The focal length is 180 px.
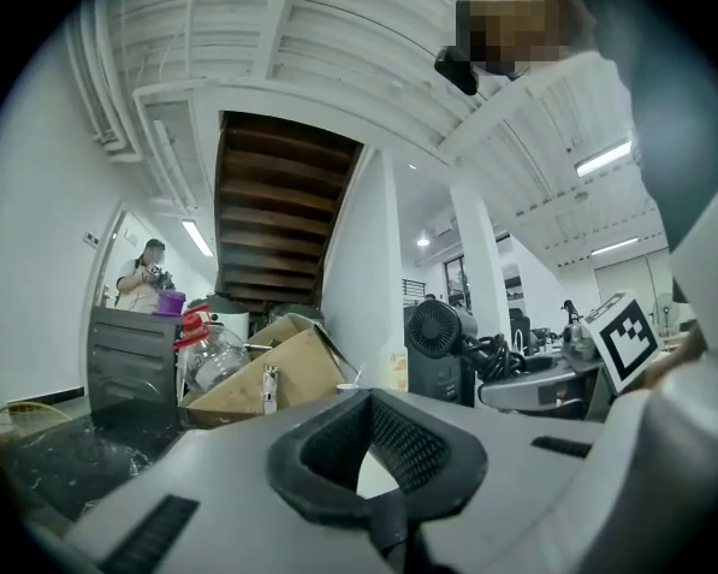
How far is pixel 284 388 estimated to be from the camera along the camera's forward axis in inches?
19.88

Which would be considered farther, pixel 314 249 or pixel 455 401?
pixel 314 249

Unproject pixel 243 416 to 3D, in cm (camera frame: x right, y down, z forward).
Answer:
(-34.8, 38.1, 41.6)

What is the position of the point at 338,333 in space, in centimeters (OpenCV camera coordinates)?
(-20.8, 47.3, 178.5)

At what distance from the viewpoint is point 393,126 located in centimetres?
117.1

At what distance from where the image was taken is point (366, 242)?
1429 millimetres

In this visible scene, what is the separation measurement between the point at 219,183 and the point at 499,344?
7.046 ft

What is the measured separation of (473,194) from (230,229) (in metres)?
2.53

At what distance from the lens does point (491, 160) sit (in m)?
1.47

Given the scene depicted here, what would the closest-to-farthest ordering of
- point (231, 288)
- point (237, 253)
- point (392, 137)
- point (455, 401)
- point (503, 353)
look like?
point (503, 353) → point (455, 401) → point (392, 137) → point (237, 253) → point (231, 288)

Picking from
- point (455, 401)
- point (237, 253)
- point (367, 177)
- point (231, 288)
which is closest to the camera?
point (455, 401)

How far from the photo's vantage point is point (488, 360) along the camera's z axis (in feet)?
0.56

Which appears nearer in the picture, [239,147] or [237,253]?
[239,147]

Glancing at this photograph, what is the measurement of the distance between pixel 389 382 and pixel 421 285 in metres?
7.00

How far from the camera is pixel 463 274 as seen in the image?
19.827ft

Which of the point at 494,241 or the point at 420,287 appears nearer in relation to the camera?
the point at 494,241

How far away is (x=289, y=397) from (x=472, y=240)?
67.89 inches

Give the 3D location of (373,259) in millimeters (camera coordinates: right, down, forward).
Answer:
(102, -198, 1280)

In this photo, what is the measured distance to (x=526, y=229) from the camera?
2181mm

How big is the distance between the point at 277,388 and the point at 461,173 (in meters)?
2.20

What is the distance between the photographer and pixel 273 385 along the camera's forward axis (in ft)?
1.48

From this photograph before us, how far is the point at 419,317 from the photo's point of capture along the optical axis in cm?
21.7

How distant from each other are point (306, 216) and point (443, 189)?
3.80 m
